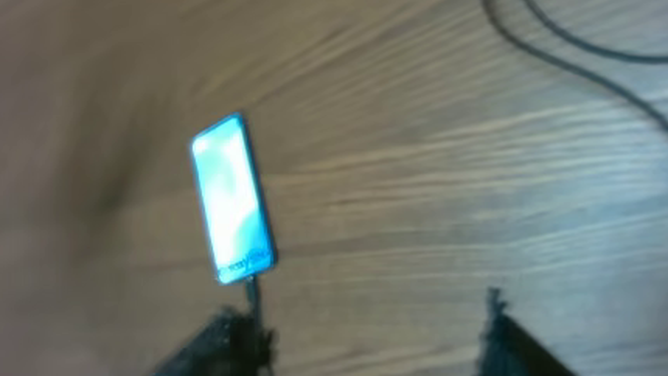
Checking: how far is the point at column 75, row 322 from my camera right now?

Estimated at 67cm.

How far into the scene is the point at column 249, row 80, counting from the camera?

52cm, roughly.

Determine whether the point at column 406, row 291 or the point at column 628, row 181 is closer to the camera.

The point at column 628, row 181, by the look of it.

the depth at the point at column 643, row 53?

It's about 32cm away.

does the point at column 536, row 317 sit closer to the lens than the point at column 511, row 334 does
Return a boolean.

False

